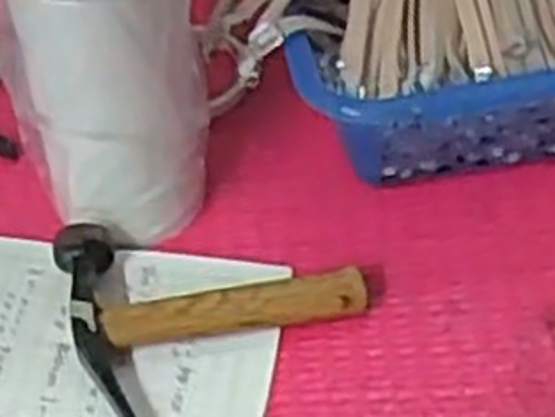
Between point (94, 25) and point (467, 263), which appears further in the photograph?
point (467, 263)

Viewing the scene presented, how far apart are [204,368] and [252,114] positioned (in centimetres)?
19.3

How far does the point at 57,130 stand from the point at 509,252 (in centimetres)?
25.9

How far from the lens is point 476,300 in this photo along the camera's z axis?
667 mm

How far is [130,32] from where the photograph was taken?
0.594 metres

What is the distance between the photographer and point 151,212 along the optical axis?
690 millimetres

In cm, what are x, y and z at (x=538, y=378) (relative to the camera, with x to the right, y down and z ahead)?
(13.0, 8.5, 62.8)

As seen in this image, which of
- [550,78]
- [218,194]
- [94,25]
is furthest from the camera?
[218,194]

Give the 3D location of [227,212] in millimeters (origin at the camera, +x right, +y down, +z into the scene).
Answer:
(-30, 2, 719)

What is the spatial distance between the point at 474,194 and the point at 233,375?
185 millimetres

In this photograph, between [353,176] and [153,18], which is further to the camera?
[353,176]

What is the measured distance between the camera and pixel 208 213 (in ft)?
2.345

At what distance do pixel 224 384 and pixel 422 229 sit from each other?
5.95 inches

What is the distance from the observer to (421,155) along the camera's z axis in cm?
70.5

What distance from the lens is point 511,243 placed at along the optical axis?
0.694 metres

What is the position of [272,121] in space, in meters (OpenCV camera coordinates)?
(-0.004, -0.055, 0.765)

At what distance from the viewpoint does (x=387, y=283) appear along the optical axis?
0.675 m

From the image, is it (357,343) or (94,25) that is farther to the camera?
(357,343)

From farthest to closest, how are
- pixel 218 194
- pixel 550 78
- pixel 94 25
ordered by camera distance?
pixel 218 194 > pixel 550 78 > pixel 94 25

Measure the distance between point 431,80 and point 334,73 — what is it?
0.059 metres

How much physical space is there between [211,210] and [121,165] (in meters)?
0.079

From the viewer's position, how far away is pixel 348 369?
2.104ft

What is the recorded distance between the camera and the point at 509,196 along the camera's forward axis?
72.1 centimetres
